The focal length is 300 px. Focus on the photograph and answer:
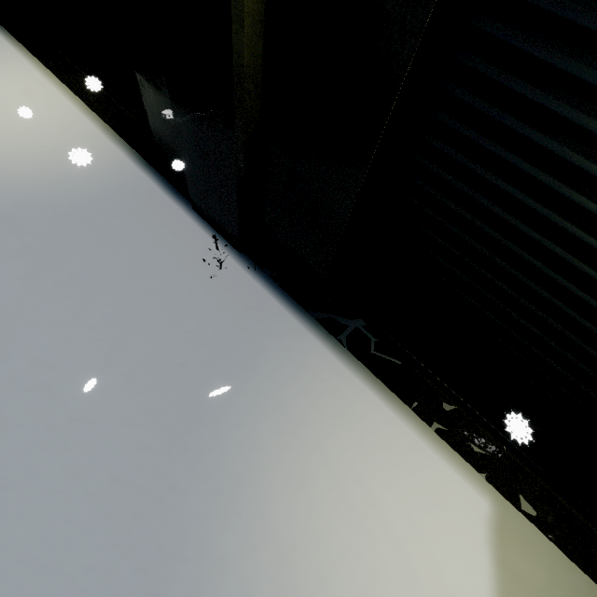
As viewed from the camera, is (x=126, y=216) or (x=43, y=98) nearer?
(x=126, y=216)

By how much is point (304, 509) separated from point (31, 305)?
3.12 meters

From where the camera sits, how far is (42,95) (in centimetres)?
445

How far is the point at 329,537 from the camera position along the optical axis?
232 cm

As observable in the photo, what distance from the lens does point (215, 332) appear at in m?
3.01

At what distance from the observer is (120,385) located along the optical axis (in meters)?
2.64

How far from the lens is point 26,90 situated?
4449mm

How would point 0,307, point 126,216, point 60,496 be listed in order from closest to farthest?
point 60,496 < point 0,307 < point 126,216

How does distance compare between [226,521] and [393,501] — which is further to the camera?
[393,501]

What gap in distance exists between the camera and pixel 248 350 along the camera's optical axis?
297 centimetres

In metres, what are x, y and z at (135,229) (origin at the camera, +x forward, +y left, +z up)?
(3.50, 1.91, 0.82)

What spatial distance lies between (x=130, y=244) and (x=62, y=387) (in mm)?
1594

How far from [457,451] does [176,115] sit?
4.17 m

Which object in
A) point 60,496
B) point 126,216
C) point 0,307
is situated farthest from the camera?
point 126,216

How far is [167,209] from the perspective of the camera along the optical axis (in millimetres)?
3715

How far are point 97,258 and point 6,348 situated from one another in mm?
1125

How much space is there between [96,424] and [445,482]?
9.94 feet

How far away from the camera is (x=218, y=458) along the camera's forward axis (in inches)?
97.5

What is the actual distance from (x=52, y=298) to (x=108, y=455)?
1.64 metres

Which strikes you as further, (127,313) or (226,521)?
(127,313)

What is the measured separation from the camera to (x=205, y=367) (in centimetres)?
282

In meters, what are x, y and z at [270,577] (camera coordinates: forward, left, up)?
(2.15, 0.20, -2.02)

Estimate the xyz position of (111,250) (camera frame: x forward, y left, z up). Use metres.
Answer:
(3.31, 2.07, 0.53)
